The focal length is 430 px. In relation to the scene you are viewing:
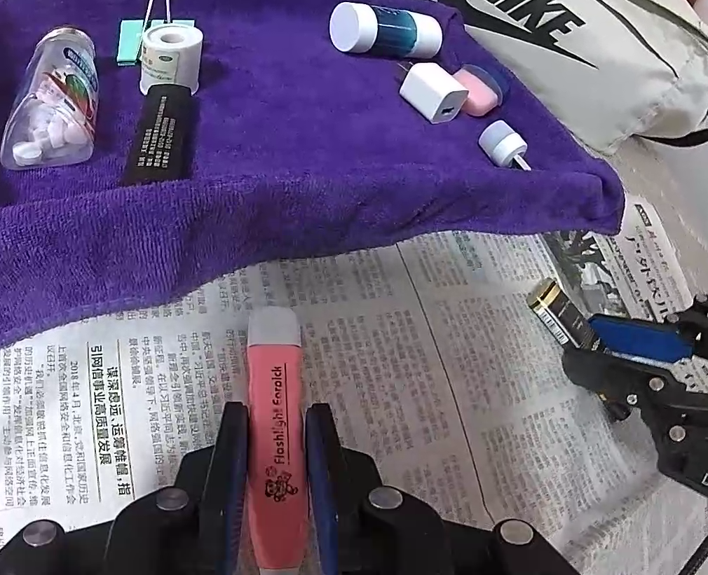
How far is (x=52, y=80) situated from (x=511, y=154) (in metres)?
0.223

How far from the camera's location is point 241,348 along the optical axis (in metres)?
0.133

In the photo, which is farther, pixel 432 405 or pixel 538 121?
pixel 538 121

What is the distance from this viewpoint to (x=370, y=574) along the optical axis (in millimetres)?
63

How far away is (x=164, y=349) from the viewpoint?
123 millimetres

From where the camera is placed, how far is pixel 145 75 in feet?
0.538

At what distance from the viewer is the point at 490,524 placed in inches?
5.05

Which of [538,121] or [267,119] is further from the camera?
[538,121]

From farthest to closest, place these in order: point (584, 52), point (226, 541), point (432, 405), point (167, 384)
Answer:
point (584, 52)
point (432, 405)
point (167, 384)
point (226, 541)

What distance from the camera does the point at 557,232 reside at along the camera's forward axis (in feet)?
0.761

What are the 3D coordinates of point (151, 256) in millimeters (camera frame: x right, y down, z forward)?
(-58, -9, 115)

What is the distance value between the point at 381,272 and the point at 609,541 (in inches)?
5.86

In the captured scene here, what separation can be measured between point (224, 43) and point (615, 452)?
29.9cm

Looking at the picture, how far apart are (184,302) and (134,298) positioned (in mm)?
18

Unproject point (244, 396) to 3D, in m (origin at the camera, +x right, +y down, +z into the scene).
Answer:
(-0.033, 0.033, 0.124)

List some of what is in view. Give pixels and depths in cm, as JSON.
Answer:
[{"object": "small white cap", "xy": [503, 143], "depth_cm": 22.1}, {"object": "pink flashlight pen", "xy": [275, 382], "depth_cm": 11.4}, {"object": "newspaper", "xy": [72, 487], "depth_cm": 9.0}, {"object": "purple towel", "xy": [282, 185], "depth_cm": 12.6}, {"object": "Nike bag", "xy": [563, 24], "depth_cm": 27.6}, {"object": "pill bottle", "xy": [55, 101], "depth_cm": 11.6}]

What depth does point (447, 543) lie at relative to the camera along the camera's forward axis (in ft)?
0.209

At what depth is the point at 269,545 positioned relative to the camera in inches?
3.72
